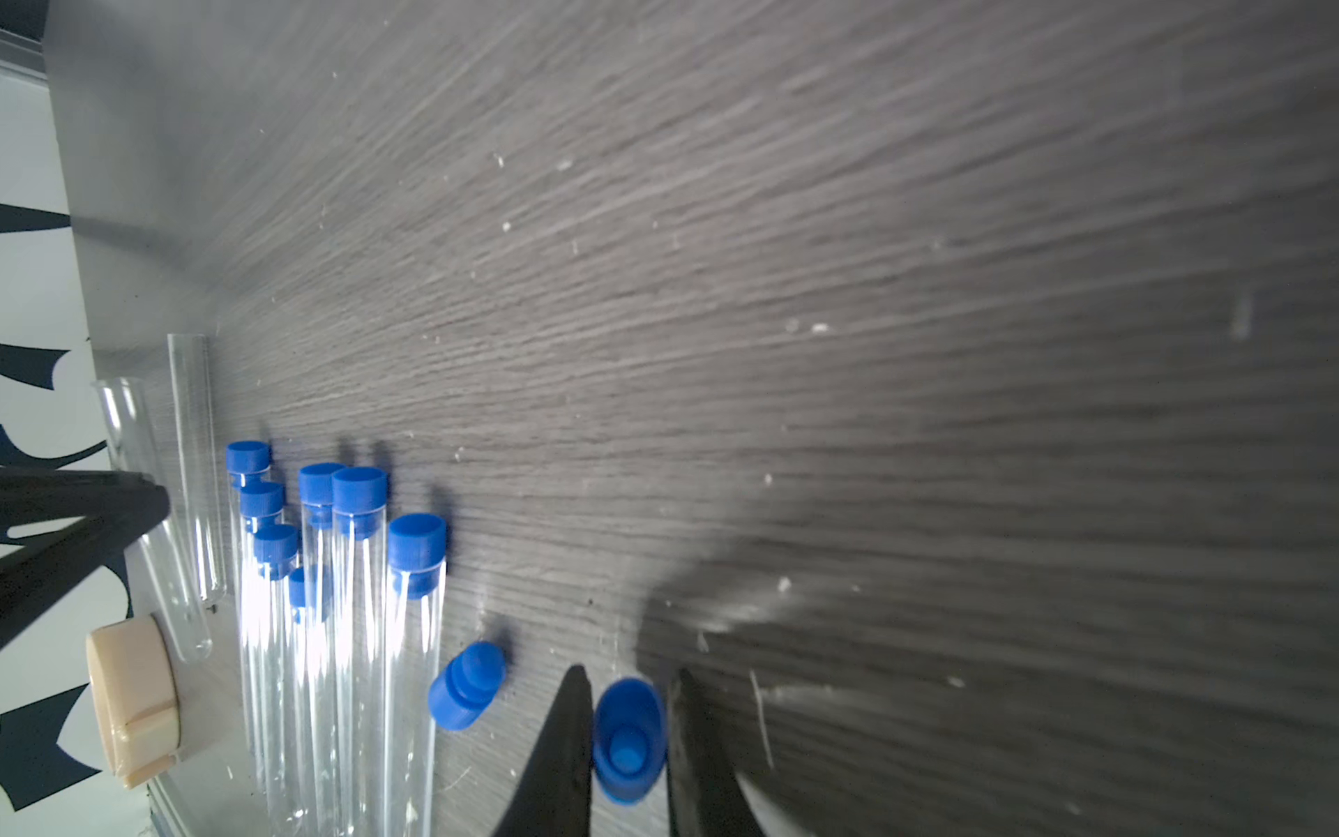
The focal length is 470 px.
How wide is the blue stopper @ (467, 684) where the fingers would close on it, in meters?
The blue stopper @ (467, 684) is approximately 0.015 meters in width.
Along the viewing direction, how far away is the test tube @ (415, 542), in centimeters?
The camera is separated from the test tube @ (415, 542) by 13.0 centimeters.
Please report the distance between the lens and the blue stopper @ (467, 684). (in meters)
From the viewpoint of this photo, the blue stopper @ (467, 684) is 0.124 meters away.
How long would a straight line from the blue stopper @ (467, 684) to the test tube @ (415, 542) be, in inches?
The 3D distance between the blue stopper @ (467, 684) and the test tube @ (415, 542) comes to 1.5 inches.
